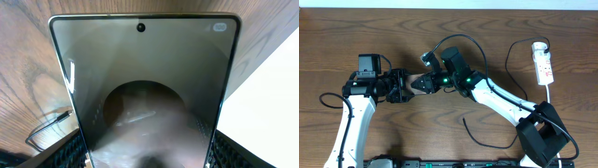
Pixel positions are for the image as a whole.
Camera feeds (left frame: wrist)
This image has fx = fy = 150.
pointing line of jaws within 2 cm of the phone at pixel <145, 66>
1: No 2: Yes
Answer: 1: No
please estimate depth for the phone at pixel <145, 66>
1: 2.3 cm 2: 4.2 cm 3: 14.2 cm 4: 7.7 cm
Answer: 4: 7.7 cm
